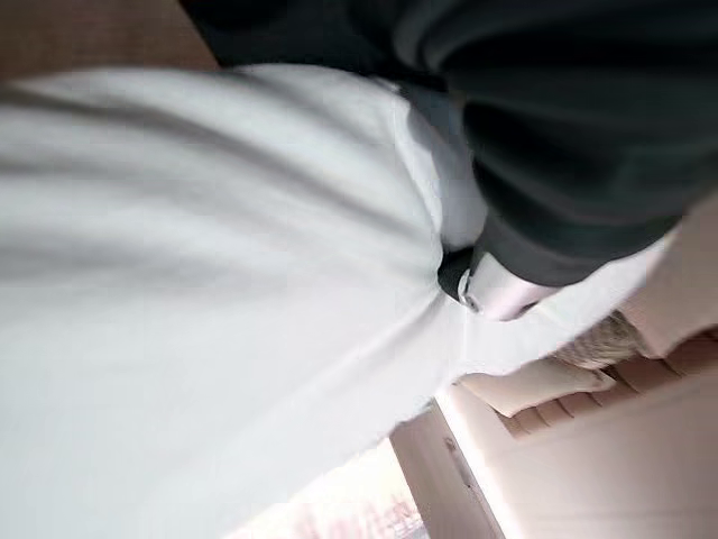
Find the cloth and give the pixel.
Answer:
[203,282]

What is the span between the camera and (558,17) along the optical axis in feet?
0.331

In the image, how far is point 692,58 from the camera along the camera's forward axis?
0.289 feet
